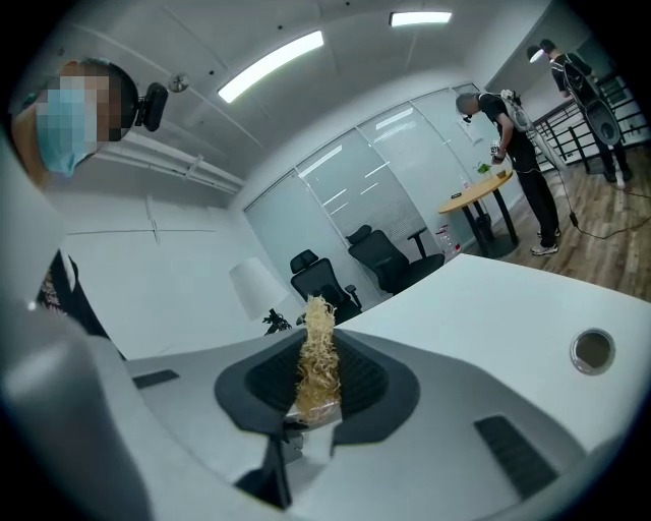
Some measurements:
closest to cam between the point at (401,206) and the point at (246,240)?
Answer:
The point at (401,206).
Along the viewing direction, how far away is the point at (394,172) in feet?
Answer:
6.1 feet.
For this image, is the camera closer to the point at (191,316) or not, when compared with the point at (212,145)? (yes/no)
Answer:
Yes.
Distance from camera to the point at (236,199): does it exceed 4 feet? (yes/no)
Answer:
Yes.
Depth of the point at (209,178) from the viewer in feet?
Answer:
5.5 feet.
